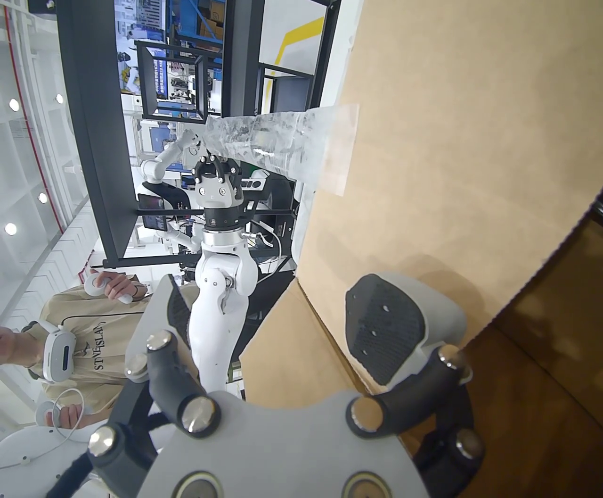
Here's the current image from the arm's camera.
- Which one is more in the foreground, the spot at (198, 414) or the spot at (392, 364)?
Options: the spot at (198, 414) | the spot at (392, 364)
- the spot at (198, 414)
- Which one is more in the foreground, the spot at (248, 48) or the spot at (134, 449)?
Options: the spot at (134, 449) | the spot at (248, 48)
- the spot at (134, 449)
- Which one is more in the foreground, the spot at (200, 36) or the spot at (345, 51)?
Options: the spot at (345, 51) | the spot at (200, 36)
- the spot at (345, 51)
